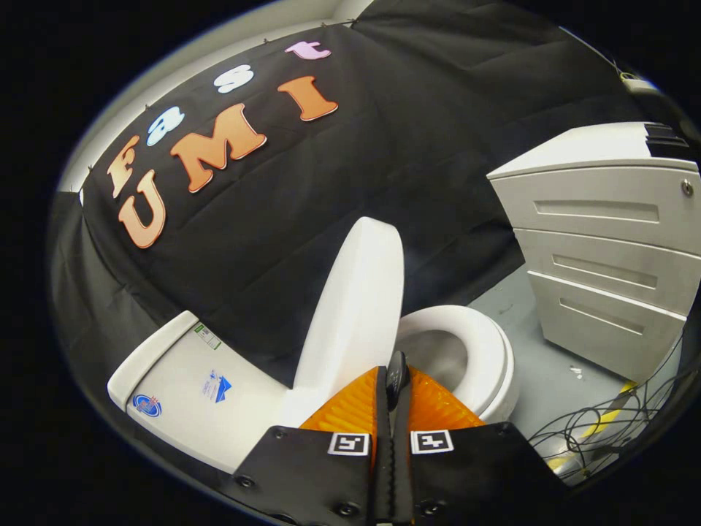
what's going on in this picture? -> a gripper with orange fingers is in front of a white toilet with its lid up, with a white drawer cabinet to the right and a black curtain with colorful letters behind.
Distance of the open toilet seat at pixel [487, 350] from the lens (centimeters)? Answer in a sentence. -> The open toilet seat at pixel [487, 350] has a depth from the camera of 26.8 cm.
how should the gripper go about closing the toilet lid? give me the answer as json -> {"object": "toilet lid", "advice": "push the raised lid forward from behind near its top edge, then ease it down slowly so it doesn't slam"}
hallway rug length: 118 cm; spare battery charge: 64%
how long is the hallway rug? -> 118 cm
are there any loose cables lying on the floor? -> yes, there's a tangle of black cables on the floor at the lower right.
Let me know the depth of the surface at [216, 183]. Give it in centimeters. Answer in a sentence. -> The depth of the surface at [216, 183] is 80.4 cm.
